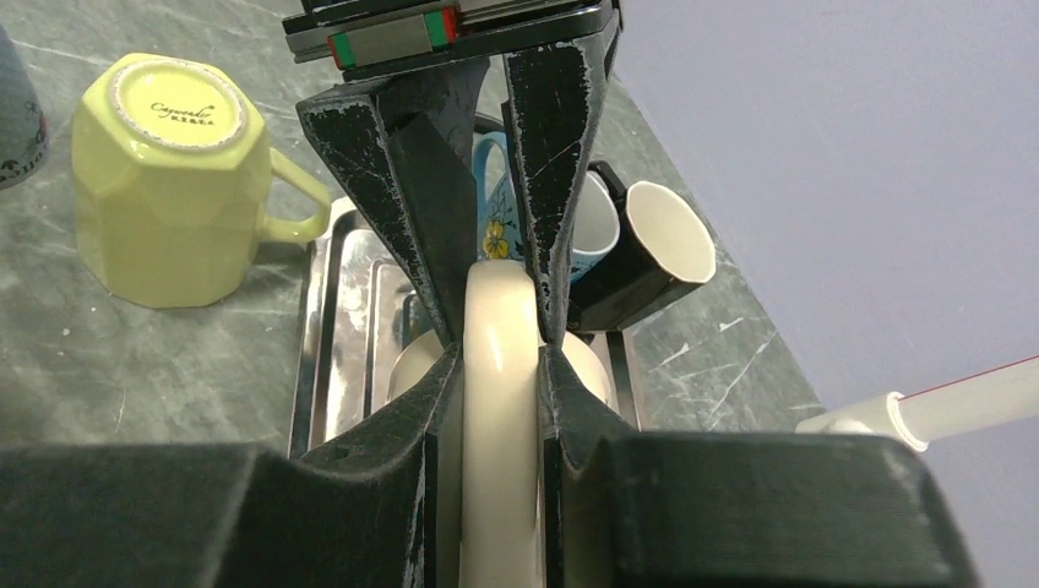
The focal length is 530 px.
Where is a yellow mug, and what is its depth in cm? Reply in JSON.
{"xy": [178, 164], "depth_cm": 20.7}
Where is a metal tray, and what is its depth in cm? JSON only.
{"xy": [362, 311], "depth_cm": 33.9}
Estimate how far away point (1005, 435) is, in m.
0.480
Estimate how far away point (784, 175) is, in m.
0.565
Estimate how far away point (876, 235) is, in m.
0.518
